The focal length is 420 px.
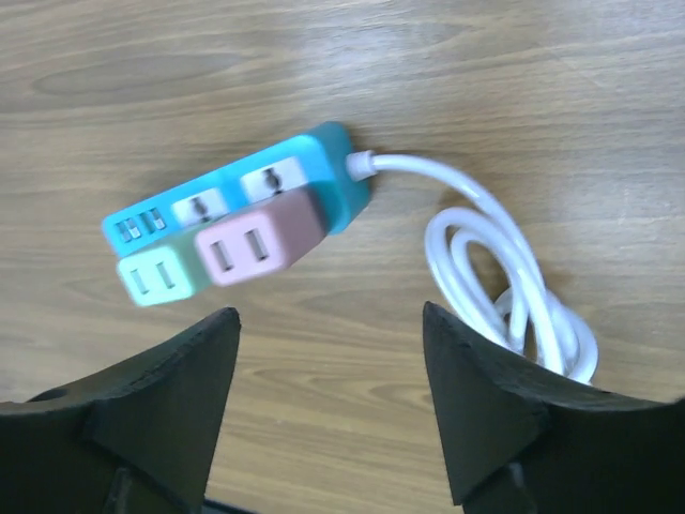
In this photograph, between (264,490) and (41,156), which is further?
(264,490)

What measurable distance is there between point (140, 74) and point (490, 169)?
0.644 ft

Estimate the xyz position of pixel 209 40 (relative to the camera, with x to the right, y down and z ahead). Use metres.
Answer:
(-0.069, -0.112, 0.213)

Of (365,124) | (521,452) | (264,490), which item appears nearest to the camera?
(521,452)

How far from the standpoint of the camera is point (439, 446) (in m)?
0.29

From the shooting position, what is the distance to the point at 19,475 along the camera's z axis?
5.2 centimetres

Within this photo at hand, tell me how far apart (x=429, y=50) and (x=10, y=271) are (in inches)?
15.27

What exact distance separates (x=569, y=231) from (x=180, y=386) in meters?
0.18

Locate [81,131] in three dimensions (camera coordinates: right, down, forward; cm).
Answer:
(-16.7, -8.2, 26.7)

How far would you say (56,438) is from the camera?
5.8 centimetres

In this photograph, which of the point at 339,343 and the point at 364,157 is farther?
the point at 339,343

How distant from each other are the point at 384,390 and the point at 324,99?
18.4cm

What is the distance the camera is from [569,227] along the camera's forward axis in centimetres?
19.6

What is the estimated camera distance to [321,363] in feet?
0.95

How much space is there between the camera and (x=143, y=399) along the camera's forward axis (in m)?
0.08

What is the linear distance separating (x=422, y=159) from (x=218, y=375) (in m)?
0.12

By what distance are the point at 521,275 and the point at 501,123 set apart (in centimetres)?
7.1

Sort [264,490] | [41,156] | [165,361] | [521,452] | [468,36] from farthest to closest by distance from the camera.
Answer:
[264,490]
[41,156]
[468,36]
[165,361]
[521,452]

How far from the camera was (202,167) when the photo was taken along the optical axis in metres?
0.25

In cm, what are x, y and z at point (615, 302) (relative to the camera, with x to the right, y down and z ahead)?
(13.3, 2.1, 20.4)

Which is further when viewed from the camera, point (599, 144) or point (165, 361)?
point (599, 144)

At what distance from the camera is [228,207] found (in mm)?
216

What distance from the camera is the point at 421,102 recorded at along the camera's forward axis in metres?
0.19
